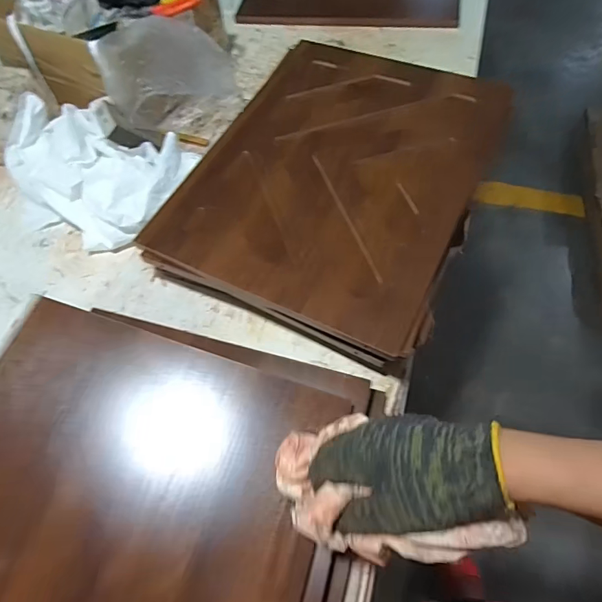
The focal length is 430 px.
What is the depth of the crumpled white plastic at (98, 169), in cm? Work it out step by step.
Edges: (19, 98), (192, 170)
True span ~ 26.4 cm
Apparent span = sqrt((192 - 19)**2 + (170 - 98)**2) = 187 px
Depth = focal length * true span / apparent span = 430 * 26.4 / 187 = 60.7 cm
